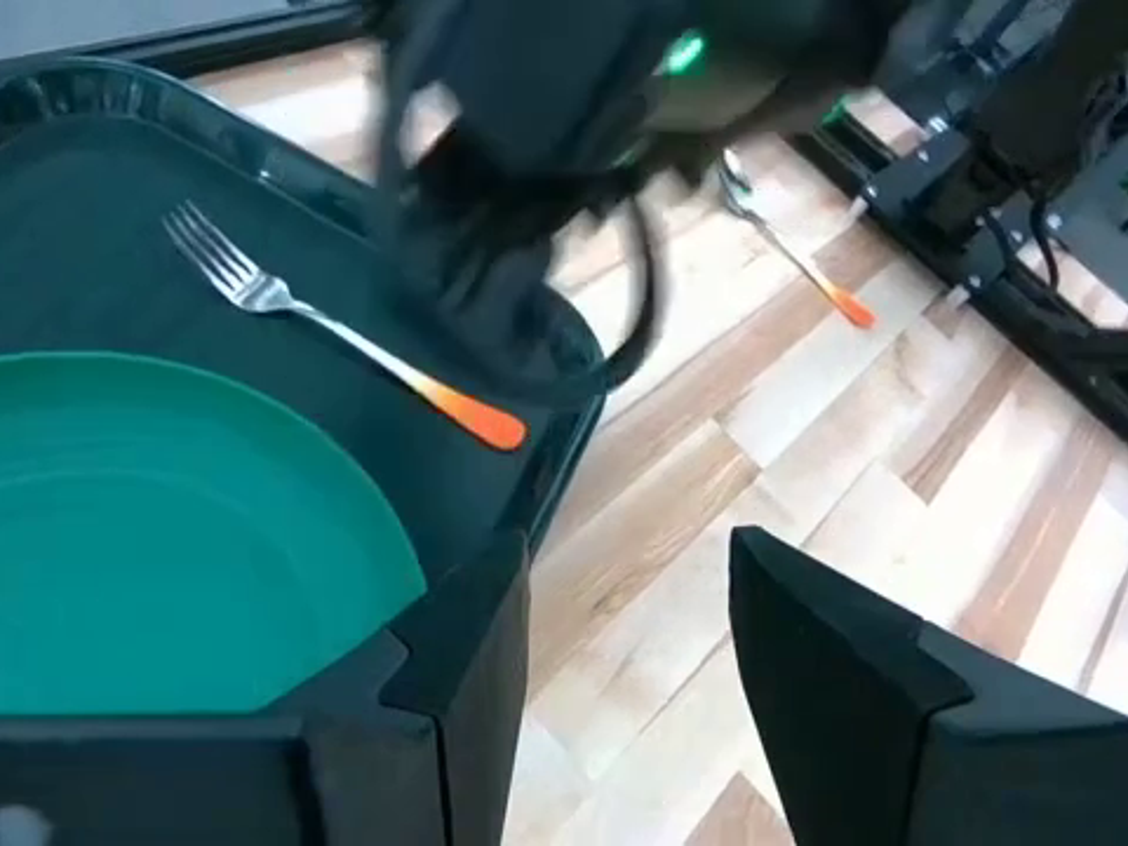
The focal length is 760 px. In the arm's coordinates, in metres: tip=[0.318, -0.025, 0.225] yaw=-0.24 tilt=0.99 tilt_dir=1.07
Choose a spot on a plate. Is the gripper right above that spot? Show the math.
Plate: pixel (104, 544)
Spot straight below the gripper: (363, 793)
Error right in the image ~ -0.112 m
Error up in the image ~ 0.081 m
Image right, in the arm's axes = (cos(yaw), sin(yaw)) = (cos(-0.24), sin(-0.24)) = (0.971, -0.238)
Image up, in the arm's axes = (-sin(yaw), cos(yaw)) = (0.238, 0.971)
Move = error right * image right + error up * image up = -0.112 * (0.971, -0.238) + 0.081 * (0.238, 0.971) = (-0.089, 0.105) m
Target = tip + move = (0.318, -0.025) + (-0.089, 0.105) = (0.229, 0.080) m
Length of the move = sqrt((-0.089)**2 + 0.105**2) = 0.138 m
Lined up (within 0.02 m)? 0.138 >= 0.02, so no
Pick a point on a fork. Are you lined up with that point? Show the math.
Fork: pixel (250, 285)
Spot straight below the gripper: (363, 793)
Error right in the image ~ -0.092 m
Error up in the image ~ 0.232 m
Image right, in the arm's axes = (cos(yaw), sin(yaw)) = (cos(-0.24), sin(-0.24)) = (0.971, -0.238)
Image up, in the arm's axes = (-sin(yaw), cos(yaw)) = (0.238, 0.971)
Move = error right * image right + error up * image up = -0.092 * (0.971, -0.238) + 0.232 * (0.238, 0.971) = (-0.034, 0.247) m
Target = tip + move = (0.318, -0.025) + (-0.034, 0.247) = (0.284, 0.222) m
Length of the move = sqrt((-0.034)**2 + 0.247**2) = 0.249 m
Lined up (within 0.02 m)? 0.249 >= 0.02, so no
